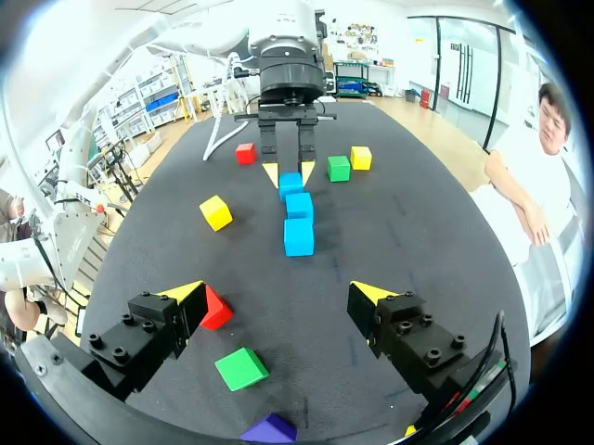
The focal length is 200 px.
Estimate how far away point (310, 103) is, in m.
0.23
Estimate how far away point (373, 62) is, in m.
3.03
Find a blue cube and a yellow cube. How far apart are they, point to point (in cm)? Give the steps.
Blue cube: at (298, 229), depth ≈ 20.4 cm
Yellow cube: at (215, 210), depth ≈ 23.9 cm
Offset in the image plane ≈ 10.3 cm
Depth offset = 23.9 - 20.4 = 3.5 cm
Distance = √(offset in the image plane² + depth offset²) = √(10.3² + 3.5²) = 10.9 cm
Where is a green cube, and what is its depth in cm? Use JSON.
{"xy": [339, 167], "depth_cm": 28.0}
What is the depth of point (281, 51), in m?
0.16
